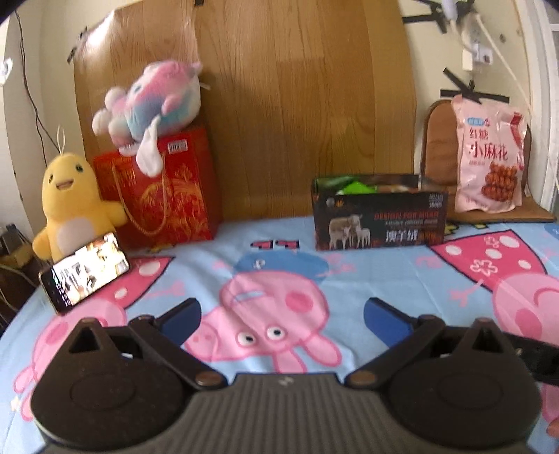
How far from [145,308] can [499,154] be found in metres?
0.634

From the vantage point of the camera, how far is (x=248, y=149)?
1.549 feet

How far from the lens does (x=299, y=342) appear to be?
226 mm

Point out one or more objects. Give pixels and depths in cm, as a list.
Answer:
- phone [85, 272]: 31.1 cm
- dark open-topped box [379, 218]: 33.4 cm
- red gift bag [164, 196]: 38.0 cm
- wooden board [297, 105]: 42.8 cm
- pink-blue plush toy [153, 101]: 30.5 cm
- yellow plush [74, 196]: 28.9 cm

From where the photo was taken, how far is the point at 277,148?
0.471 metres

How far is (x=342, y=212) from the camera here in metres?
0.337

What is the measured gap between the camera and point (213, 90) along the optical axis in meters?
0.417

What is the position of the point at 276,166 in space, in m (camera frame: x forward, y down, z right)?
(0.489, -0.143, -0.018)

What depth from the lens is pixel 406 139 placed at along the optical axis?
17.88 inches

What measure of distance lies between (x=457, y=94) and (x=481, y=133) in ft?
0.392

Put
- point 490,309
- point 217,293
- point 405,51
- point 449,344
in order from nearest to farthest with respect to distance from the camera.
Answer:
point 449,344 < point 490,309 < point 217,293 < point 405,51

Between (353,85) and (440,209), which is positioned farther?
(353,85)

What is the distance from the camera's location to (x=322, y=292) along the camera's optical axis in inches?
11.23

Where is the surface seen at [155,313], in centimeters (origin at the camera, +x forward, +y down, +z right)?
(27.4, 8.7, -15.4)

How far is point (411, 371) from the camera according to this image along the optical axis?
0.193 feet

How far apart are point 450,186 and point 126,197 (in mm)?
641

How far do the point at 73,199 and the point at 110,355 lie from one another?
36.2 centimetres

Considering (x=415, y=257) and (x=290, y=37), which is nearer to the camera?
(x=415, y=257)
